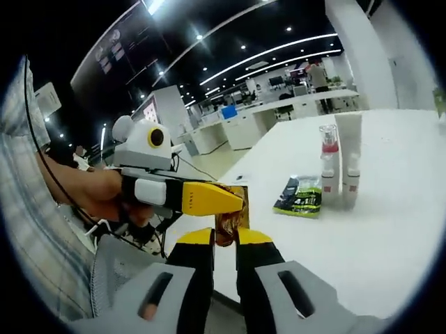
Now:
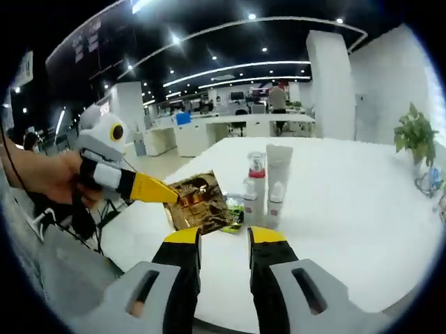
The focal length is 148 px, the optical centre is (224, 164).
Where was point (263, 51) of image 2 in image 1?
[288, 30]
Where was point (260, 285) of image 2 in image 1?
on the gripper
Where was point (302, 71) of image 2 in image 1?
[331, 44]
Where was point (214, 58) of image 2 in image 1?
[243, 47]
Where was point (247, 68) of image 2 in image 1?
[278, 51]
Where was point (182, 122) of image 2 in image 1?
[229, 115]
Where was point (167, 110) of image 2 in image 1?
[210, 107]
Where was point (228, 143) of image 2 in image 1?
[281, 128]
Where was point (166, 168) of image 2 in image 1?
[222, 164]
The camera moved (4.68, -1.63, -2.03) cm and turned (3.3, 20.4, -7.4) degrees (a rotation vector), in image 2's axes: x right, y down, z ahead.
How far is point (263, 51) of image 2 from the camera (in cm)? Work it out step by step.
Same point in image 1: (288, 30)
Lens distortion: too large to triangulate
Depth ≈ 333.3 cm
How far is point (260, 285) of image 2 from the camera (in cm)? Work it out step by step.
Same point in image 1: it moves with the camera, so can't triangulate
Depth ≈ 5.4 cm
